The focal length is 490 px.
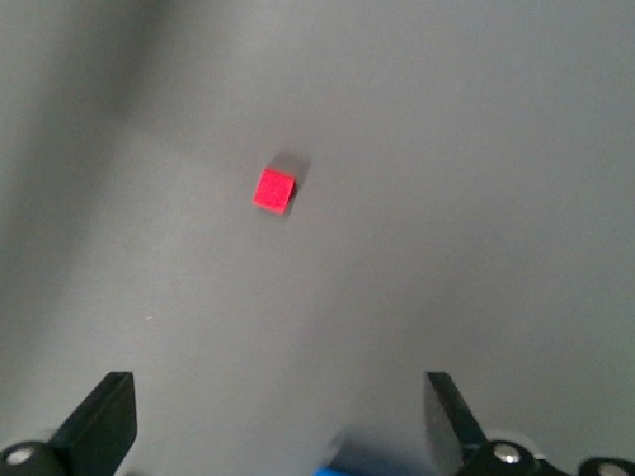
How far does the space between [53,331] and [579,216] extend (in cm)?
65.8

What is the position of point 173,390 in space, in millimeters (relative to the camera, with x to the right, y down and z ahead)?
(-189, 199, 644)

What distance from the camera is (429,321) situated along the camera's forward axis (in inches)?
23.99

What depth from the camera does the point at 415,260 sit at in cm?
58.7

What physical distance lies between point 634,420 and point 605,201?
0.297 m

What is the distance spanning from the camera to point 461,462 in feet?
0.380

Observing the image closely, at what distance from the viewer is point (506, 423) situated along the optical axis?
0.649 meters

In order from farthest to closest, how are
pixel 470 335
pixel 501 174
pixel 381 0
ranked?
pixel 470 335
pixel 501 174
pixel 381 0

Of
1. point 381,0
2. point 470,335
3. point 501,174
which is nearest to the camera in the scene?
point 381,0

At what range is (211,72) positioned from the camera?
528 millimetres

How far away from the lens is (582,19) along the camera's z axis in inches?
19.98

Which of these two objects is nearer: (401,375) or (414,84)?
(414,84)

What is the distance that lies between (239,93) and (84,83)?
17.5 cm

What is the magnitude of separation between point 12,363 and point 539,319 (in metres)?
0.676

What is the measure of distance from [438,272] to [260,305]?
8.58 inches

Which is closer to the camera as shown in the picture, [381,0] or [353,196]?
[381,0]

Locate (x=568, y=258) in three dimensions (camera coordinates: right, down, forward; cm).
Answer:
(29.3, 2.3, 58.4)

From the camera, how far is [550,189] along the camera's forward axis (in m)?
0.560

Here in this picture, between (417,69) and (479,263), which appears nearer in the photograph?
(417,69)

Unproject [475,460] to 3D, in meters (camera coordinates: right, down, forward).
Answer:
(0.034, 0.048, 0.109)

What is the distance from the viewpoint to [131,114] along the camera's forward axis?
54.2cm

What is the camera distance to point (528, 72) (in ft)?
1.719

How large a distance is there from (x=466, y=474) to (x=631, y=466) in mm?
32
